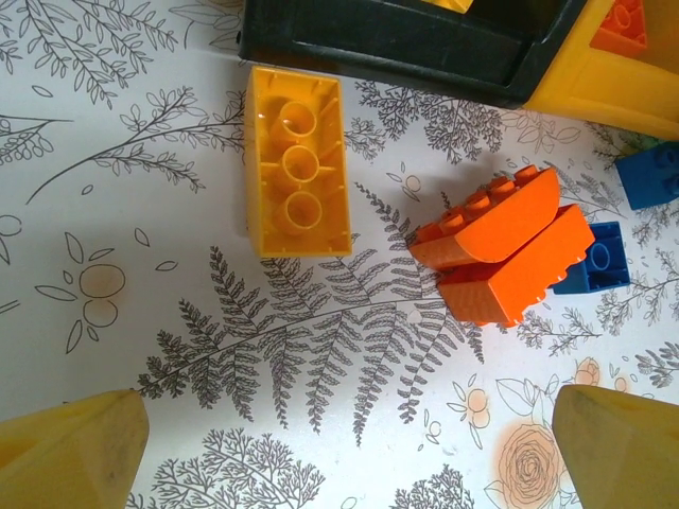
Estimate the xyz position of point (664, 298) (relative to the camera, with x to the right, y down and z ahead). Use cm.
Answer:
(19.2, 2.6, 24.5)

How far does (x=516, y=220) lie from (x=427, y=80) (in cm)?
6.4

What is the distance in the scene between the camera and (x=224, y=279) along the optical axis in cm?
14.6

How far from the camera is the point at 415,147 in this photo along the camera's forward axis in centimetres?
18.5

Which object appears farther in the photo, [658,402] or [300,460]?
[300,460]

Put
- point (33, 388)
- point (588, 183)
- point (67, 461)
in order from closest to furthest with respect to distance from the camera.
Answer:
point (67, 461)
point (33, 388)
point (588, 183)

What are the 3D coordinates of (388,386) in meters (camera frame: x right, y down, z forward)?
(0.018, 0.053, 0.166)

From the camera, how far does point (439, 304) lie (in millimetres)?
180

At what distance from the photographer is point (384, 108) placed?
0.595 feet

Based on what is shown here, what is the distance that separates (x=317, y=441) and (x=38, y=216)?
119 millimetres

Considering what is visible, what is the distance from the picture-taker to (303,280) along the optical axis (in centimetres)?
15.7

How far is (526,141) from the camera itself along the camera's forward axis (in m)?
0.214

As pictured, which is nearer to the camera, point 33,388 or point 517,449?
point 33,388

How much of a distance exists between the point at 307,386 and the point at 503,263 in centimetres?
8.8

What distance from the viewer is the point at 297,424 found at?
0.149 m

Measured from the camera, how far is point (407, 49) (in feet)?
0.475

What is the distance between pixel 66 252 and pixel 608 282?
0.224 meters

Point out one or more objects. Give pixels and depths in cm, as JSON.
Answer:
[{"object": "black bin", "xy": [403, 42], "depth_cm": 14.3}, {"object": "yellow brick", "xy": [297, 161], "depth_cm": 14.4}, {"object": "blue brick", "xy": [599, 260], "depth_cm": 19.8}]
